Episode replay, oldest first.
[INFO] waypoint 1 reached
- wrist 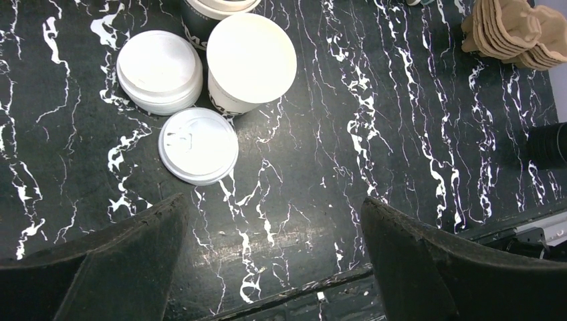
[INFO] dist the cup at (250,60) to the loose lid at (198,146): 4.7 inches.
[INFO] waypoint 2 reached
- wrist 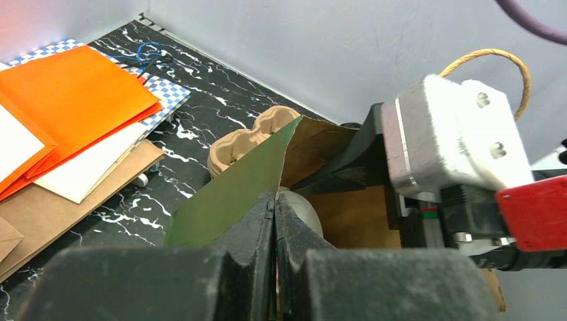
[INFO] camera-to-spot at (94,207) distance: 14.8 inches.
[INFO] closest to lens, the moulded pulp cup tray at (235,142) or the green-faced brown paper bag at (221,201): The green-faced brown paper bag.
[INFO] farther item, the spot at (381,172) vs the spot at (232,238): The spot at (381,172).
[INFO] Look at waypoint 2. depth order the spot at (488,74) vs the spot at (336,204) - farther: The spot at (488,74).
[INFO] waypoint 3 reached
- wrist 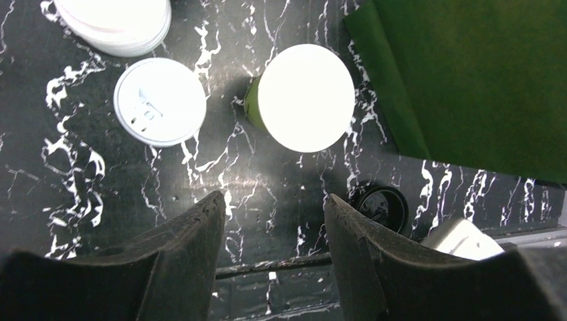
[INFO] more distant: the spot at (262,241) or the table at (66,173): The spot at (262,241).
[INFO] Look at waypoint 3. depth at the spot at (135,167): 12.0 inches.
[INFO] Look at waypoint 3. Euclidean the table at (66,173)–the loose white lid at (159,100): 4.6 inches.
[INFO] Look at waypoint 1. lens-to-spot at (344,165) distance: 16.9 inches.
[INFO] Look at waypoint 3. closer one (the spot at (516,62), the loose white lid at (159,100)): The spot at (516,62).
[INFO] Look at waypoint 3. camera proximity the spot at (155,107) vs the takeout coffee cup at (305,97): The takeout coffee cup at (305,97).
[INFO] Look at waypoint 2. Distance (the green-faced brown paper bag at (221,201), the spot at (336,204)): 5.5 inches.
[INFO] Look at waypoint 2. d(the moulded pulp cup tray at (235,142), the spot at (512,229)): 16.9 inches.
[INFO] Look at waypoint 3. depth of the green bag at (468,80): 10.1 inches.
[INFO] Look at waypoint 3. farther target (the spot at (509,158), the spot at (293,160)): The spot at (293,160).
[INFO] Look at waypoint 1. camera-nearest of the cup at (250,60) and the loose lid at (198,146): The cup.
